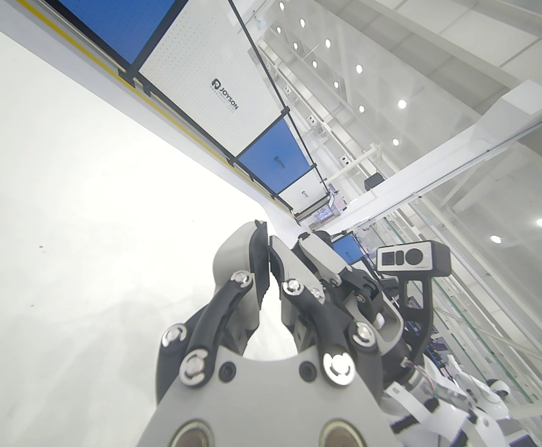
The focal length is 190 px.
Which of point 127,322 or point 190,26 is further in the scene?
point 190,26

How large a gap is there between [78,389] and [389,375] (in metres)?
0.265

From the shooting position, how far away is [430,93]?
2727 millimetres

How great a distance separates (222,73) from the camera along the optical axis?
137.7 centimetres

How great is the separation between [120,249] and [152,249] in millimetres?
37

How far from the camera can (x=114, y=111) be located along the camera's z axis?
30.3 cm

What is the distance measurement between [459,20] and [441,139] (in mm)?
1374

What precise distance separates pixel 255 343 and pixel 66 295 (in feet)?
0.823

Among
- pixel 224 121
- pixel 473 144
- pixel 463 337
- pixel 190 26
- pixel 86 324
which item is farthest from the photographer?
pixel 463 337

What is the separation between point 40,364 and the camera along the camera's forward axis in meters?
0.123

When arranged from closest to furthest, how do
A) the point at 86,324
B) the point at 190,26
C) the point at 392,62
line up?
the point at 86,324 → the point at 190,26 → the point at 392,62

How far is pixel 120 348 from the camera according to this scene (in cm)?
16.3

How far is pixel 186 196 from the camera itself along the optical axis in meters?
0.357

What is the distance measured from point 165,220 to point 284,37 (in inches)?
250.32

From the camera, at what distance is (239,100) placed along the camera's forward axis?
157.2cm

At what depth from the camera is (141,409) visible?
154 mm

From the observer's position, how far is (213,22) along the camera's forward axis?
114.5 centimetres

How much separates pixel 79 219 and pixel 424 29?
3.909m

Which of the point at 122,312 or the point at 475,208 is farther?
the point at 475,208

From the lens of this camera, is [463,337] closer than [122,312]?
No

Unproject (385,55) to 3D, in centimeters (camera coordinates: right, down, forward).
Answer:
(196.4, -270.5, 302.1)

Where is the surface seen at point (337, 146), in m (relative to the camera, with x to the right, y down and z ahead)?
(1.757, -1.823, 4.420)

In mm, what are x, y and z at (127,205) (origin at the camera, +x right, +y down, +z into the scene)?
(-171, -23, 237)
